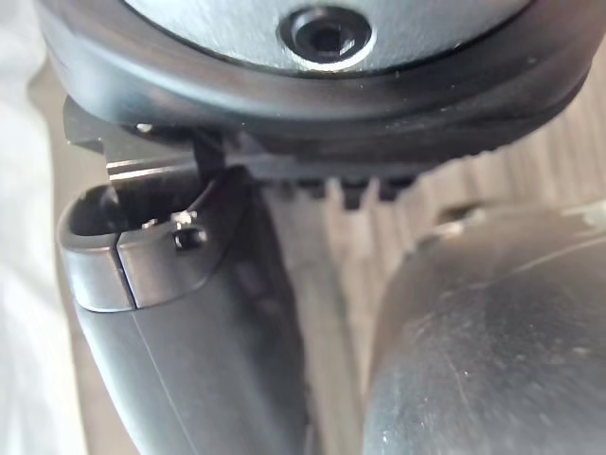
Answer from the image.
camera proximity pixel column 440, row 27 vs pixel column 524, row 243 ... Pixel column 440, row 27
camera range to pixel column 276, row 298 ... 88 mm
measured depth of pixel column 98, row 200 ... 66 mm
